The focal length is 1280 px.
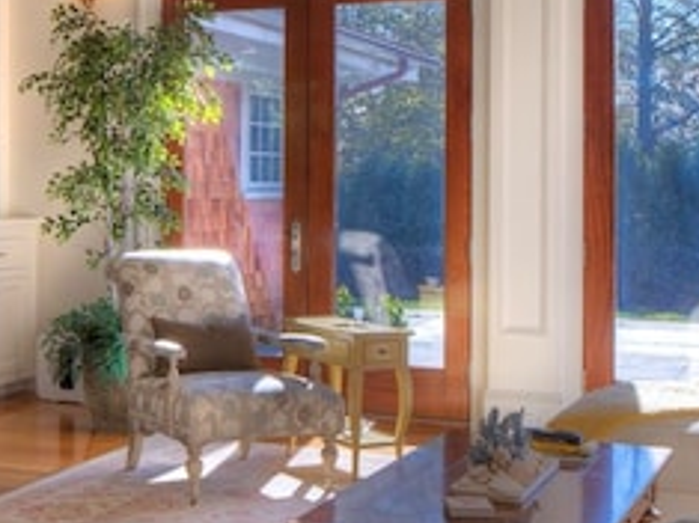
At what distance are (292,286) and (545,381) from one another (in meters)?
1.30

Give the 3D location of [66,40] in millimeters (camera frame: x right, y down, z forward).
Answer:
(-1477, -1160, 6556)

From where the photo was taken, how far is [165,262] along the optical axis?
5.12m

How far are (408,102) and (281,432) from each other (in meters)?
2.10

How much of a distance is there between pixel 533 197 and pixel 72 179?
2.14 meters

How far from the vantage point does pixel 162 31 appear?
234 inches

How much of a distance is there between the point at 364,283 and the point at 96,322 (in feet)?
4.35

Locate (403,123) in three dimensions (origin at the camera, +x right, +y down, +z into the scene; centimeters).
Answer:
(25, -67, 628)

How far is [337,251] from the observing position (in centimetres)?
641

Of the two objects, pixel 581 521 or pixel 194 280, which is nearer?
pixel 581 521

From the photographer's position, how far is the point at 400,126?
6285 millimetres

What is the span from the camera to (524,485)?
10.8 feet

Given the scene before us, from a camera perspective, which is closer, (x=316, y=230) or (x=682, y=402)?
(x=682, y=402)

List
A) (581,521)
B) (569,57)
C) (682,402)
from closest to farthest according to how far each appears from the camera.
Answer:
(581,521), (682,402), (569,57)

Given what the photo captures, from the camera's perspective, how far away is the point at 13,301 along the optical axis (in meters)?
6.63

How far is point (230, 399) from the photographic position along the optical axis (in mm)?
4693

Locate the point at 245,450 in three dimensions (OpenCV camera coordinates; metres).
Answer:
(-0.43, 0.76, 5.25)

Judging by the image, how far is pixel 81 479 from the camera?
16.1 ft

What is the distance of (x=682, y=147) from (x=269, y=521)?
2639mm

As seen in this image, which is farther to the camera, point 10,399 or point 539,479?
point 10,399

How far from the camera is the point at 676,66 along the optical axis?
19.3 feet

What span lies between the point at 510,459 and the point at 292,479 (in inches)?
73.0

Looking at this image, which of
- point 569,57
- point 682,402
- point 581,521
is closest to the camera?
point 581,521
